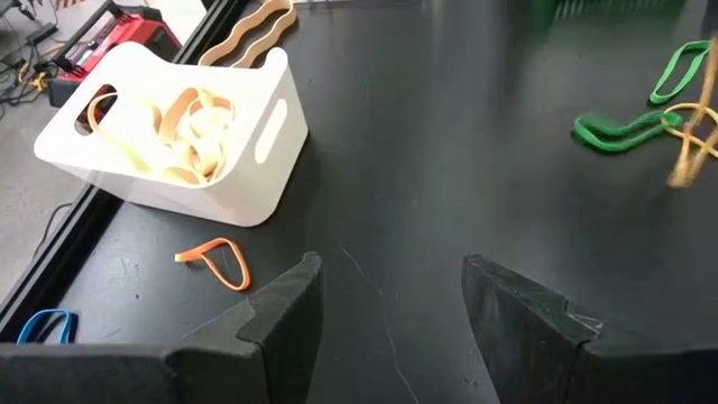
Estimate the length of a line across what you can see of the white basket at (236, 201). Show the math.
Real size: about 21.0 cm
Edge pixels: (71, 97), (300, 145)
Size in the image = sqrt((300 - 71)^2 + (145 - 97)^2) = 234 px
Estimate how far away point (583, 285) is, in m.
0.243
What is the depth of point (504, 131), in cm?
31.3
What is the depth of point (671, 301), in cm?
22.8
